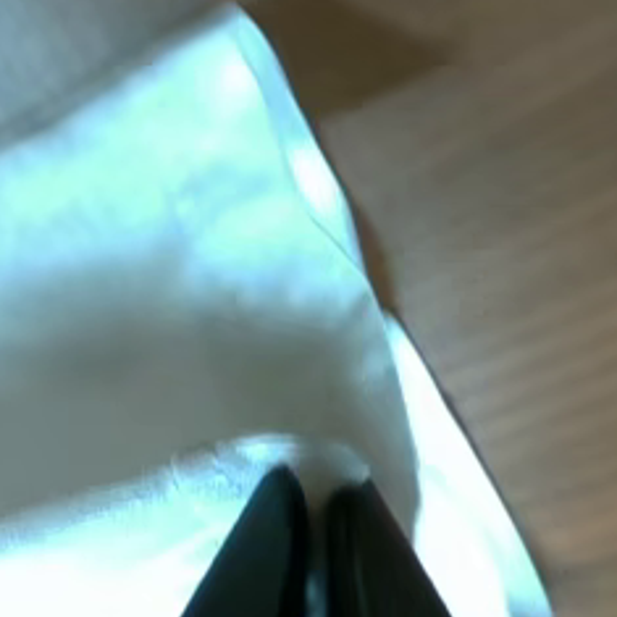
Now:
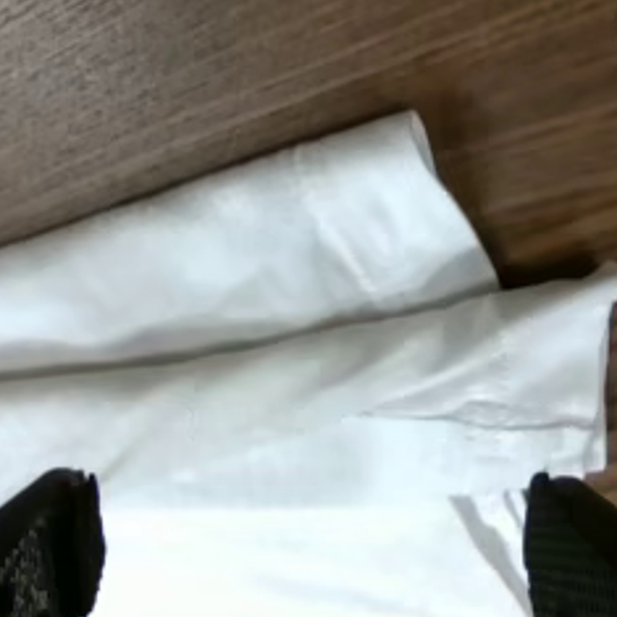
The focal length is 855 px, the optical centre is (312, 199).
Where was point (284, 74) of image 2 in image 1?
[131, 19]
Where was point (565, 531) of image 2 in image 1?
on the gripper
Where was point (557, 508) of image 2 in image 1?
on the gripper
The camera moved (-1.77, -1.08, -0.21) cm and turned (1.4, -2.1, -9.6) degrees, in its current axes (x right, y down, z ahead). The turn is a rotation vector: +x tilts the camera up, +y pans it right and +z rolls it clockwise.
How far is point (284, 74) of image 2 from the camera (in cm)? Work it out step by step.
Match in image 1: (131, 19)
Lens distortion: small
With the camera's turn undone = (131, 19) rotated by (-1.4, 2.1, 9.6) degrees = (195, 17)
Parallax in x = 195 - 284 = -89 px
Pixels from centre = 195 - 312 = -117 px
Depth = (focal length * move right - pixels from centre * move ahead) / parallax = (855 * (-1.77) - (-117) * (-0.21)) / (-89) = (-1513.35 - 24.57) / (-89) = -1537.92 / (-89) = 17.3 cm
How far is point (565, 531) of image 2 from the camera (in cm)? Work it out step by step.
Match in image 1: it moves with the camera, so can't triangulate
Depth ~ 8.4 cm
